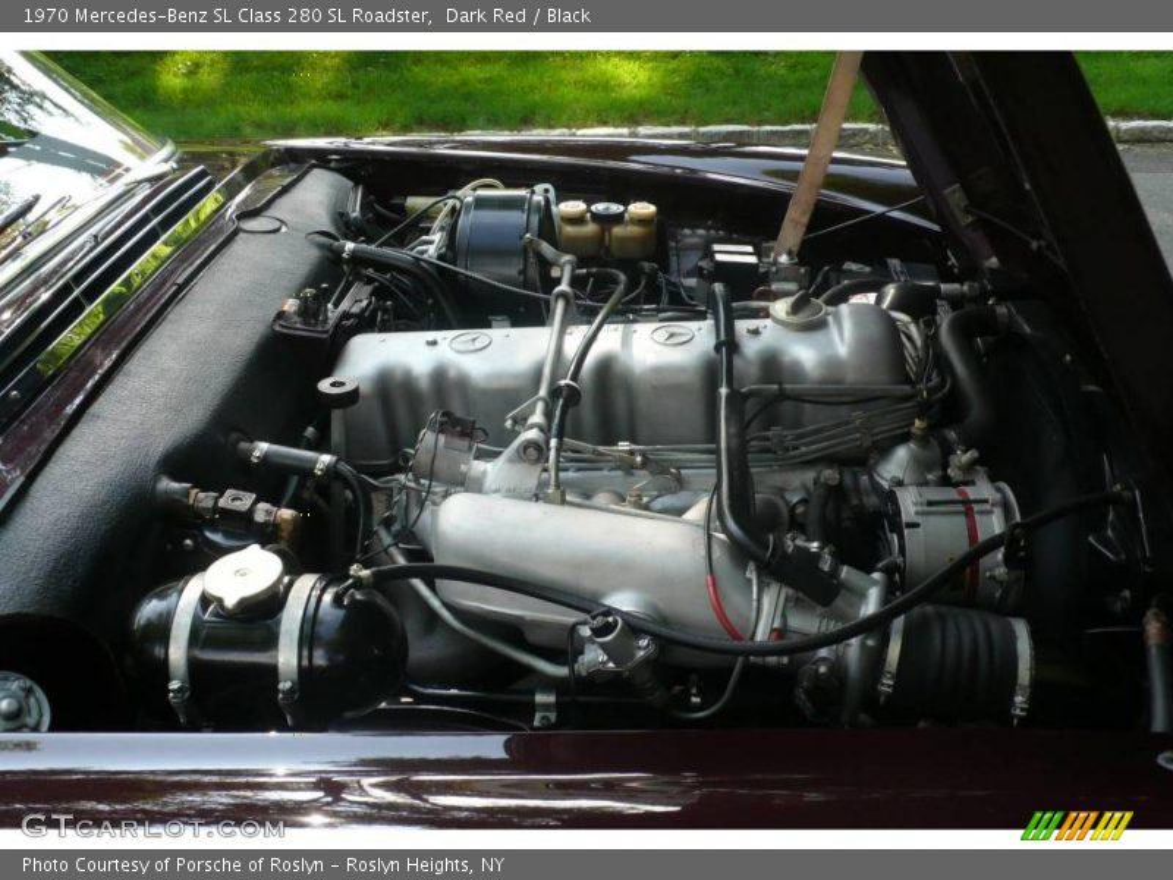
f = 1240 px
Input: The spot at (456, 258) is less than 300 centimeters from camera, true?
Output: Yep.
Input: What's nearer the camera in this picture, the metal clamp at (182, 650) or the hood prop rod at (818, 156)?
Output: The metal clamp.
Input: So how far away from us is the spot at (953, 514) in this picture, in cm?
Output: 126.6 centimeters.
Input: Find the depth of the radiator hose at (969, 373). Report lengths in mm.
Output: 1383 millimeters.
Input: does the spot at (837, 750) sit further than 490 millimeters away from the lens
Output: Yep.
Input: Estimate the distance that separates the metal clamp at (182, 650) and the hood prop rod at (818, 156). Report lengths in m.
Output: 0.946 meters.
